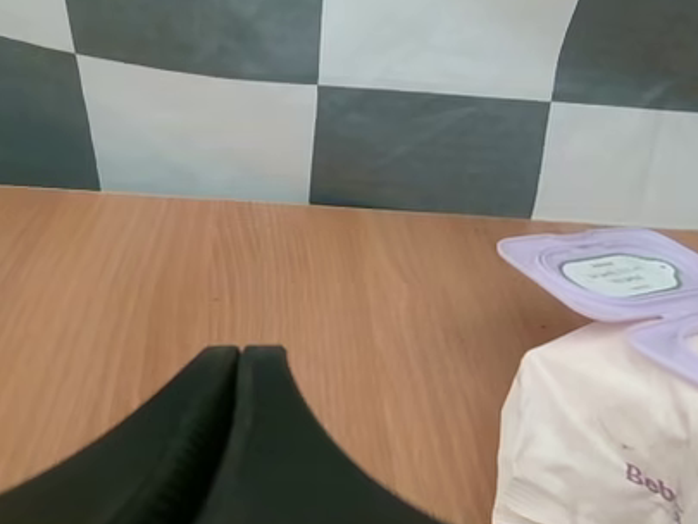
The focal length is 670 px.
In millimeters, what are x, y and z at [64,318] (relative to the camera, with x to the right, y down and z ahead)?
(-144, 28, 335)

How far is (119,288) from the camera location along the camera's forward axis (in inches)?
14.16

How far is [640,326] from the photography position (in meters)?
0.248

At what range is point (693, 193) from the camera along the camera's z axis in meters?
0.479

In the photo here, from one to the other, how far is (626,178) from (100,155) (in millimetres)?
361

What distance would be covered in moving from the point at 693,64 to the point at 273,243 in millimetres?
291

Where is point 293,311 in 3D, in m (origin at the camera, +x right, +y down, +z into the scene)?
(-0.030, 0.026, 0.360)

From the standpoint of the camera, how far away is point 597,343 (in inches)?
9.42

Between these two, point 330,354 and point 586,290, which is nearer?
point 586,290

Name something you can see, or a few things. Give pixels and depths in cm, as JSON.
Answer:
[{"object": "pack", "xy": [688, 505], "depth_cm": 21.7}]

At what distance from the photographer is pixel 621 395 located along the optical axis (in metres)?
0.218

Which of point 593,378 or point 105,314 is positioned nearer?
point 593,378

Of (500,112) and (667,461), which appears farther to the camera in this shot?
(500,112)

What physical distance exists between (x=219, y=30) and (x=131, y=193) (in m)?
0.132

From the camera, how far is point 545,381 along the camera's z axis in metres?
0.237

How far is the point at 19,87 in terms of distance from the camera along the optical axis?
42.1cm

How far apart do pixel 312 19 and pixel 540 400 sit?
10.68 inches

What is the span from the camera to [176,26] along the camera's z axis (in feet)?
1.308
